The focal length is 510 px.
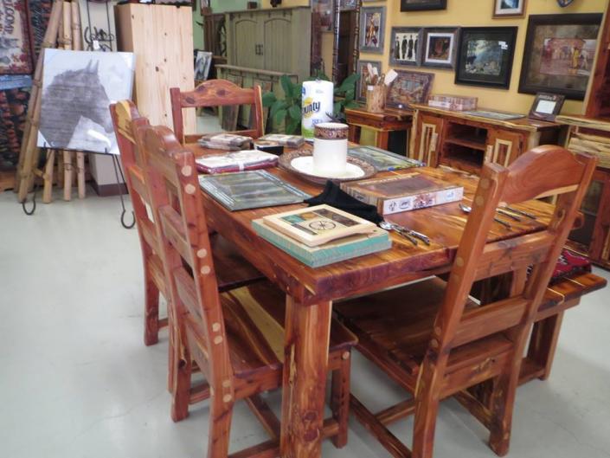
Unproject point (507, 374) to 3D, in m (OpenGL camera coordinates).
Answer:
(0.59, -0.43, -1.49)

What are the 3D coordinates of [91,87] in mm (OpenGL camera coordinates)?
(-1454, 966, -3457)

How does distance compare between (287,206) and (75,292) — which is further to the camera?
(75,292)

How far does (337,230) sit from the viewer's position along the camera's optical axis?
1156 mm

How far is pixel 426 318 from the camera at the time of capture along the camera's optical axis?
158 cm

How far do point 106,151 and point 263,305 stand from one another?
229 cm

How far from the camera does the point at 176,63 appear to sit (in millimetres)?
3842

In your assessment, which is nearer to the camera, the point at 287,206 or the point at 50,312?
the point at 287,206

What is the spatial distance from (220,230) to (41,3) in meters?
3.26

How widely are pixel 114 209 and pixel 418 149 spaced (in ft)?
7.67

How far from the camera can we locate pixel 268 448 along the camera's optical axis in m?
1.56

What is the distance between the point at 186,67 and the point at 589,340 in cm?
323

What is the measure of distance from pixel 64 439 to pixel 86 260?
144 centimetres

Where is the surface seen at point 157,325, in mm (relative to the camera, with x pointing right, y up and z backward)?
(-623, -410, -2150)

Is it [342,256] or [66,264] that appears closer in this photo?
[342,256]

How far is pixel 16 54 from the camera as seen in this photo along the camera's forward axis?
3.78 metres

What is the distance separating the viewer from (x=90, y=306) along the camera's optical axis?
244 cm

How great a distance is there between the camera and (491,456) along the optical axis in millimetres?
1626

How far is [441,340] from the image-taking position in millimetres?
1238

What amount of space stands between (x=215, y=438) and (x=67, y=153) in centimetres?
308

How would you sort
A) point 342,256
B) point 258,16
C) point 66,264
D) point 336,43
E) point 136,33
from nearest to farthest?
point 342,256
point 66,264
point 136,33
point 336,43
point 258,16

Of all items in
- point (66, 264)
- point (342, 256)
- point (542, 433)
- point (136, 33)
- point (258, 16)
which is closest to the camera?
point (342, 256)

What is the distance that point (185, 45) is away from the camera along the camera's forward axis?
382 cm
